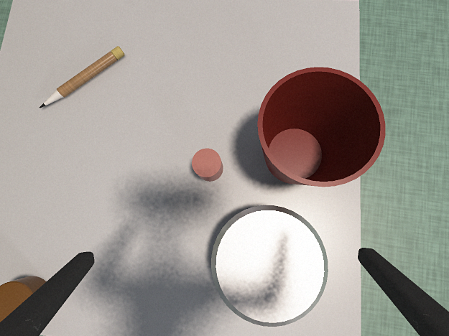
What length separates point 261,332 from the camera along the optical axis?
21.8cm

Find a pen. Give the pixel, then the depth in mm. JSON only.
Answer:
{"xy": [86, 76], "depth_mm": 258}

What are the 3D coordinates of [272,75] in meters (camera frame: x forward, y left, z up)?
(0.257, -0.046, 0.089)

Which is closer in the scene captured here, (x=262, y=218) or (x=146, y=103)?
(x=262, y=218)

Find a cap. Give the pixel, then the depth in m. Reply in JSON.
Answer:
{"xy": [208, 164], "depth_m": 0.217}

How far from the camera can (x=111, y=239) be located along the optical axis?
23.9 cm

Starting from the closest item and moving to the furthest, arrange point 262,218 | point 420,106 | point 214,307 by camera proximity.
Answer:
point 262,218
point 214,307
point 420,106

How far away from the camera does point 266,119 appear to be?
18.1cm

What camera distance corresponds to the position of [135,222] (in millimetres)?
240

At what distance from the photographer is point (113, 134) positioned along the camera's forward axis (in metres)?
0.256

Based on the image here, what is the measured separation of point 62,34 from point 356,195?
32.8 cm

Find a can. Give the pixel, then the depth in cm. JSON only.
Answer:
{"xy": [270, 266], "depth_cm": 19.4}

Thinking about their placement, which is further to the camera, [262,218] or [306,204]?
[306,204]

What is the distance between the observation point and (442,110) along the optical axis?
0.242 m

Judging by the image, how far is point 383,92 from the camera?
0.248 metres

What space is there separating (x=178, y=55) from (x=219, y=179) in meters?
0.131

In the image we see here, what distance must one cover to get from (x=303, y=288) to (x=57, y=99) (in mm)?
273

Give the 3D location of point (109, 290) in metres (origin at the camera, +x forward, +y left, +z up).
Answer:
(0.231, 0.098, -0.104)

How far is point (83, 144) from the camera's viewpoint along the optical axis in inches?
10.07

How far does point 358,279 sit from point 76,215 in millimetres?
250

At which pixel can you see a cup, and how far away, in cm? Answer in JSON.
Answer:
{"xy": [321, 127], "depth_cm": 22.4}
